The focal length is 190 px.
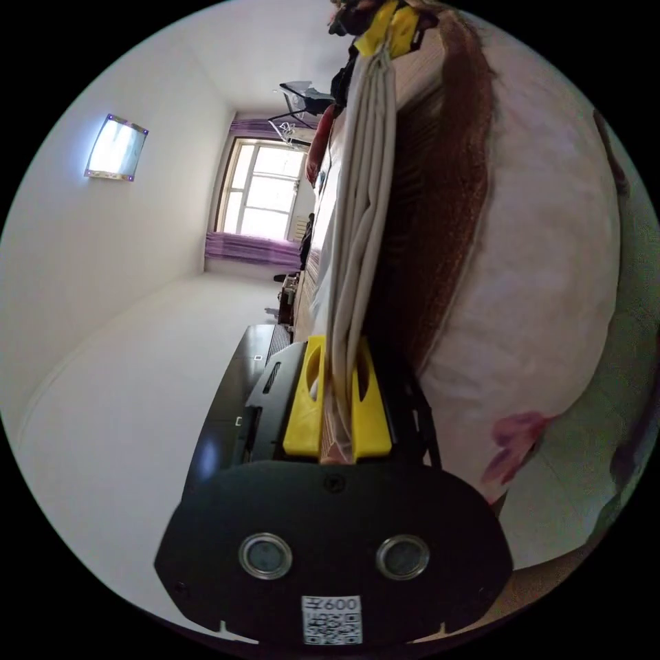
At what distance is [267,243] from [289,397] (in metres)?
4.839

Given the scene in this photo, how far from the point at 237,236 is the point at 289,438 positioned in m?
5.038

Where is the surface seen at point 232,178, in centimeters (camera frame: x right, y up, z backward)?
(-237.3, 368.5, -326.8)

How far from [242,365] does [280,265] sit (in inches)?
130.05

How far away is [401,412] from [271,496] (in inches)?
2.27

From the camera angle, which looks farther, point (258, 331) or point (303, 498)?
point (258, 331)

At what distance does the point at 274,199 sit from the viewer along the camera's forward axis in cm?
378.2

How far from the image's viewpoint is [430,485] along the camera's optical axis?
44 mm

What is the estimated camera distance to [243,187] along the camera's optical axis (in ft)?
11.234

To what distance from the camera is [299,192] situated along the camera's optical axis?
12.117 feet

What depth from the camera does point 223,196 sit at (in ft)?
11.180

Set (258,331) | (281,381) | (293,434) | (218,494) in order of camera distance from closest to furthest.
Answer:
(218,494)
(293,434)
(281,381)
(258,331)

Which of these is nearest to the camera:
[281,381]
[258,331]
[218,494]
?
[218,494]

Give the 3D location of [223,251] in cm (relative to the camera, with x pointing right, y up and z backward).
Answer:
(-266.2, 204.9, -402.4)

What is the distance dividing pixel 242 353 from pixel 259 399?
206.3cm

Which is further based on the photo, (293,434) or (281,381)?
(281,381)

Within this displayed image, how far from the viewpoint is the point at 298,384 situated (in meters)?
0.087

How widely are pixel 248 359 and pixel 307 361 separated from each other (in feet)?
6.367

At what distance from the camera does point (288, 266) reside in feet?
14.356

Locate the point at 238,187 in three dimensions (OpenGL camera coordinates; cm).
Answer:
(-220.1, 346.0, -341.2)

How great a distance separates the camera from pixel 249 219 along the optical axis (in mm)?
3918

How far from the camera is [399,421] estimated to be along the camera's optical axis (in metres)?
0.071
